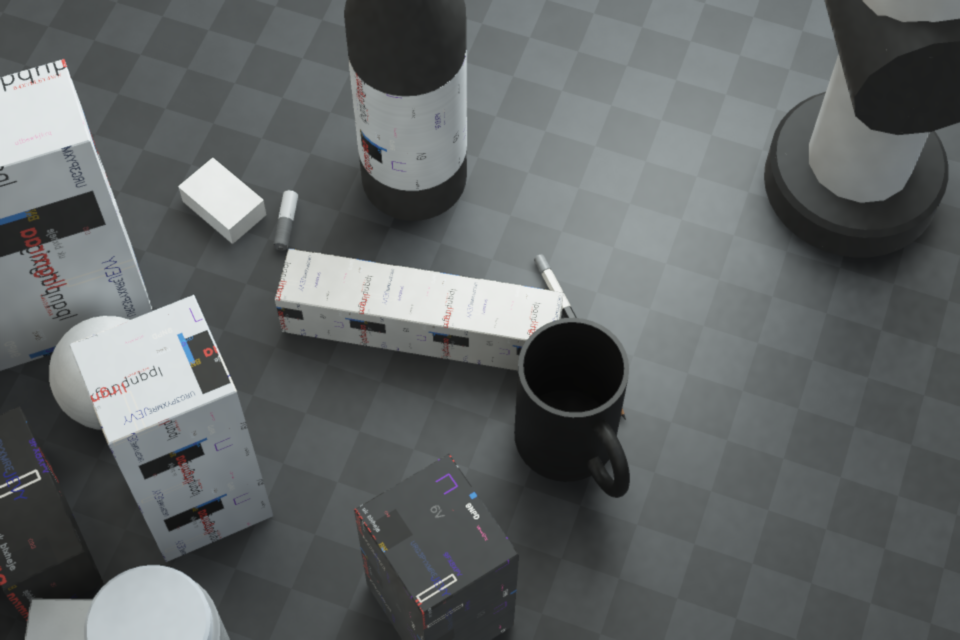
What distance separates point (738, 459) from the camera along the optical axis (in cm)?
107.2

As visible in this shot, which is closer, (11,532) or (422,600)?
(422,600)

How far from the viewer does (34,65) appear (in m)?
1.219

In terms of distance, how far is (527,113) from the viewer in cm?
120.1

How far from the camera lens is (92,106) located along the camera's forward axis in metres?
1.202

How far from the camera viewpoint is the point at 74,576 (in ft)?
3.275

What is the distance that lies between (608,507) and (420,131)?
27.4cm

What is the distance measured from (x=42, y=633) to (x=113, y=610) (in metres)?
0.094

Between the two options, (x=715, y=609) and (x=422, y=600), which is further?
(x=715, y=609)

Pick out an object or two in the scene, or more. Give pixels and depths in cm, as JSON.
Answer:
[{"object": "mug", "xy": [572, 383], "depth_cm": 108.1}]

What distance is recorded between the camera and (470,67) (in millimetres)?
1221

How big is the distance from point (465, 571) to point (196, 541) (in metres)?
0.217

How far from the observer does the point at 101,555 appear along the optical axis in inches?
40.90

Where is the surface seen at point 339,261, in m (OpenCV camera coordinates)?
(-0.094, -0.039, 1.087)

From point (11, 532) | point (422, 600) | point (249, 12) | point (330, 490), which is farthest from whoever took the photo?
point (249, 12)

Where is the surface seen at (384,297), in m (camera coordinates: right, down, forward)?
(-0.063, -0.015, 1.074)

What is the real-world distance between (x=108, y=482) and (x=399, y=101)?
1.025ft

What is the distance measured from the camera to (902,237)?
1.127 m
